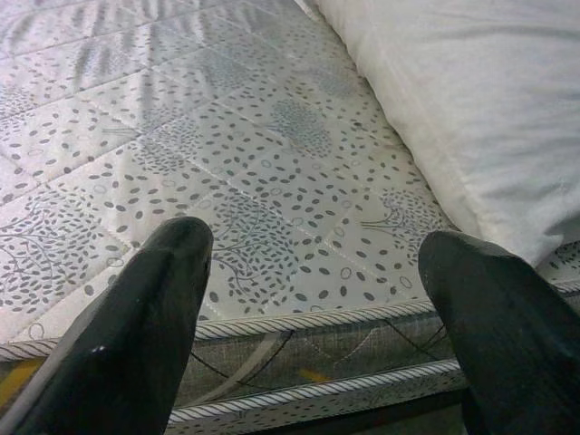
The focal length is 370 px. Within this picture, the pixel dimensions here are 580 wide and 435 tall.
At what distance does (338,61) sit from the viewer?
1.872 feet

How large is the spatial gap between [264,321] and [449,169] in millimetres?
216

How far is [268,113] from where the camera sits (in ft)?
1.408

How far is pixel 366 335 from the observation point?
27.6cm

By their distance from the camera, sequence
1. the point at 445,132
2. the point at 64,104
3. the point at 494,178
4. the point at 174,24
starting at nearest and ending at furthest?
the point at 494,178
the point at 445,132
the point at 64,104
the point at 174,24

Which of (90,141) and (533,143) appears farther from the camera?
(90,141)

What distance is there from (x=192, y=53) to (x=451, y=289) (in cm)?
50.6

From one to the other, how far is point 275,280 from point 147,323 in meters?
0.219

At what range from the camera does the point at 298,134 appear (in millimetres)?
414

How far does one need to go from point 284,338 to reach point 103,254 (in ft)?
0.477

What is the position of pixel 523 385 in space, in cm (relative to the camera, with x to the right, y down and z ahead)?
(4.0, 2.9, 6.3)

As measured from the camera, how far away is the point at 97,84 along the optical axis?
41.2 cm

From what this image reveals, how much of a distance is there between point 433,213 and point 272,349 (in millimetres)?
211

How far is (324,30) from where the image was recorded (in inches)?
25.22

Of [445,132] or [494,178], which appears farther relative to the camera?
[445,132]

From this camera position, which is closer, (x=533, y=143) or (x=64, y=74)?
(x=533, y=143)

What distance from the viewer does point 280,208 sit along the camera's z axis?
32.9 centimetres

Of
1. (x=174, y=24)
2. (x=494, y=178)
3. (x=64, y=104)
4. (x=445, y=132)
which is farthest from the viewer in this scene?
(x=174, y=24)

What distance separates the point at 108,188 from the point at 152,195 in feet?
0.124

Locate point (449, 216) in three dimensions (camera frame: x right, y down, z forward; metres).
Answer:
(0.152, -0.001, 0.356)

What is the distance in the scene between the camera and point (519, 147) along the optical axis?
0.296 meters

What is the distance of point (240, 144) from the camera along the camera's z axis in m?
0.380

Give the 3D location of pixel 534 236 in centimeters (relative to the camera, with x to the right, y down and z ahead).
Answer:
(19.3, 1.5, 29.3)
